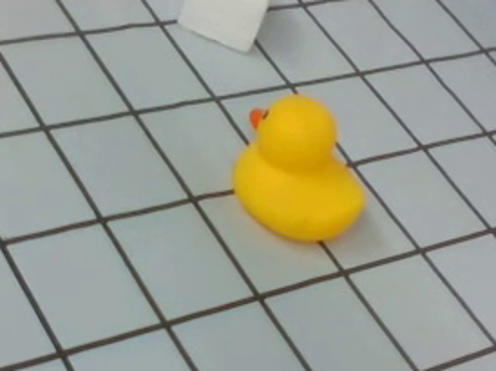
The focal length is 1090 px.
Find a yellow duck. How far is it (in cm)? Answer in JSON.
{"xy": [294, 187], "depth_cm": 40.1}
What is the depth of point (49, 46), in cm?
44.5
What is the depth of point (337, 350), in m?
0.38
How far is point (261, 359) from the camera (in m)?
0.37
